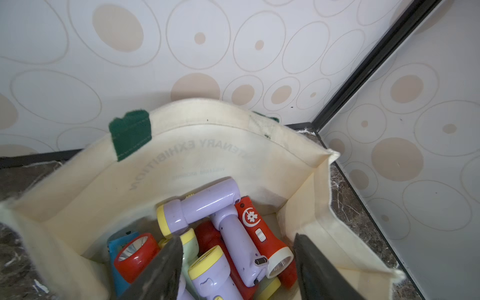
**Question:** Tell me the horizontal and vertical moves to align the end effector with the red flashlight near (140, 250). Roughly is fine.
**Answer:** Move the gripper 11 cm to the left and 10 cm down.

